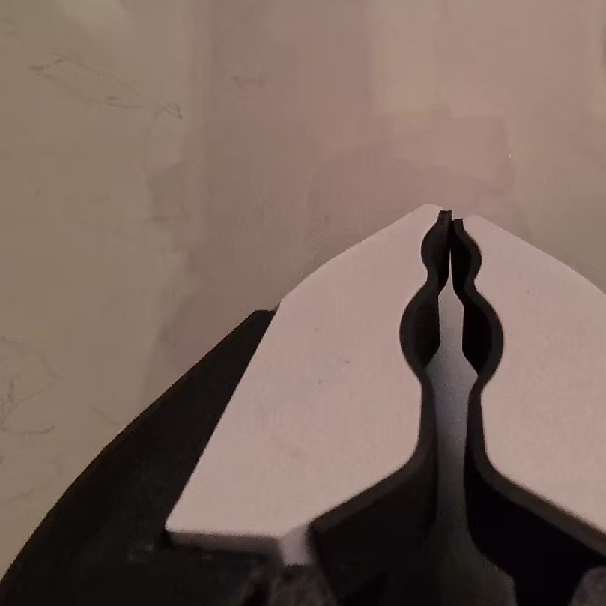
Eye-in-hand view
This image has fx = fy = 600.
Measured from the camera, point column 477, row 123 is 169 millimetres away.
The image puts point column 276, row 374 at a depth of 89 millimetres.
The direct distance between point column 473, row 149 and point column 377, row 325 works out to 96 millimetres.
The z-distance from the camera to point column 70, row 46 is 169 millimetres.
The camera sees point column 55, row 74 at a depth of 167 millimetres.
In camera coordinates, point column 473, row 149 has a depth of 167 millimetres.
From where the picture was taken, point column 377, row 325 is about 94 millimetres away.
